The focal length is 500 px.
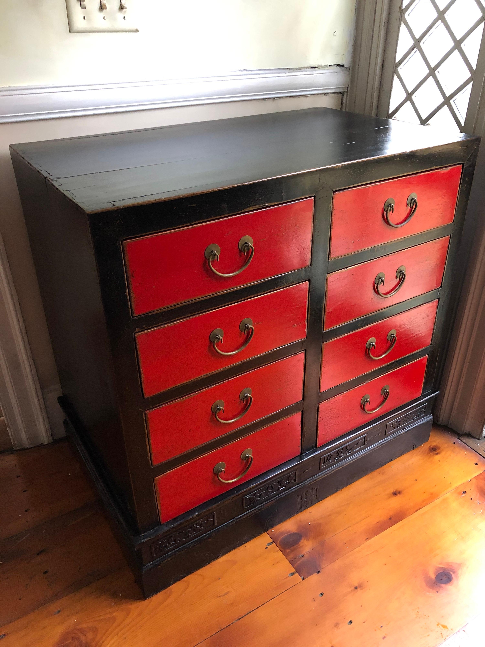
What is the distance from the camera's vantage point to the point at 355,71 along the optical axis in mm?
1496

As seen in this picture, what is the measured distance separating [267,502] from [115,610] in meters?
0.40

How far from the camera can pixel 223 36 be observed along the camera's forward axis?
1.28 meters

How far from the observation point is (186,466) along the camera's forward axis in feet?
3.35

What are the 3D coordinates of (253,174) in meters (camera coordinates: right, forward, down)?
(0.02, 0.87, -0.26)

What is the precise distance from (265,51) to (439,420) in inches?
47.1

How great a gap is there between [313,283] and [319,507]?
64cm

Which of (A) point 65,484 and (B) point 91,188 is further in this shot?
(A) point 65,484

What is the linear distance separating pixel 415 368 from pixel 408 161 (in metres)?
0.57

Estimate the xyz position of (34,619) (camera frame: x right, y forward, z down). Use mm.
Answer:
(-443, 1066, 629)

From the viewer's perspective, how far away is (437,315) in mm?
1288

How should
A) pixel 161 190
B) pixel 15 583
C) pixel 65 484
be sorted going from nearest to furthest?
pixel 161 190, pixel 15 583, pixel 65 484

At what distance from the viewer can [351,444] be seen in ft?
4.29

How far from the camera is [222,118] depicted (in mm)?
1361

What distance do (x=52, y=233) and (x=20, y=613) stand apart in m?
0.81

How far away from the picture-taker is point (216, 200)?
810 mm

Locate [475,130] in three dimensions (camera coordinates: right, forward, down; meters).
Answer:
(0.58, 1.24, -0.47)

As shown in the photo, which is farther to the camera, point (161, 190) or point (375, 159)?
point (375, 159)

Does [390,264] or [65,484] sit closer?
[390,264]

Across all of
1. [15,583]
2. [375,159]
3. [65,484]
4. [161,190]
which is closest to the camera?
[161,190]

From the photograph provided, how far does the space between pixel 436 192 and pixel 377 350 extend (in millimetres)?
385

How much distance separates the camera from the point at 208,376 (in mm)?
958

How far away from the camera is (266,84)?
1.38 metres
